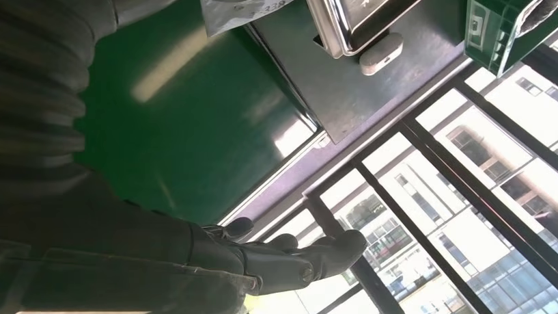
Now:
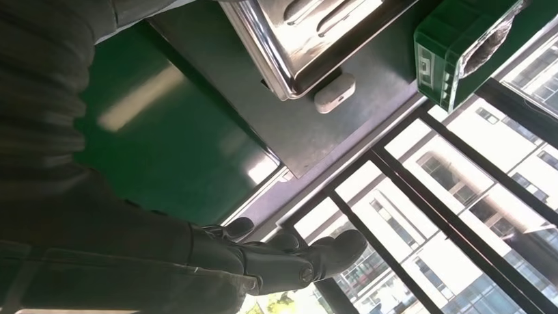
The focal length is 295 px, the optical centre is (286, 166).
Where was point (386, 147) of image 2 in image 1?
[417, 118]
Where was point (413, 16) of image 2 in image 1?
out of view
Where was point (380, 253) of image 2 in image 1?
[406, 225]
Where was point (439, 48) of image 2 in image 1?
[496, 4]
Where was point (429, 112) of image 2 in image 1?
[466, 81]
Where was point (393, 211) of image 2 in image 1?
[420, 185]
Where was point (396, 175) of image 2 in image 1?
[426, 148]
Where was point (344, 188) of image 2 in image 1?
[371, 160]
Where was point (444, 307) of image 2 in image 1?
[467, 282]
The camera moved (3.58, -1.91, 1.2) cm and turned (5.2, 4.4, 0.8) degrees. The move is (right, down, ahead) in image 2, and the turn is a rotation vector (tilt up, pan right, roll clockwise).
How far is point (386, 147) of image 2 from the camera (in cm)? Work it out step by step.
In image 1: (417, 118)
Lens distortion: small
With the camera's turn undone = (417, 118) rotated by (-5.2, -4.4, -0.8) degrees = (389, 145)
Parallax in x = 389 - 386 = 3 px, too small to triangulate
Depth by eye ≈ 243.9 cm
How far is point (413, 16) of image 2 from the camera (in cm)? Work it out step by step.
In image 1: out of view, so can't triangulate
Depth by eye ≈ 52.7 cm
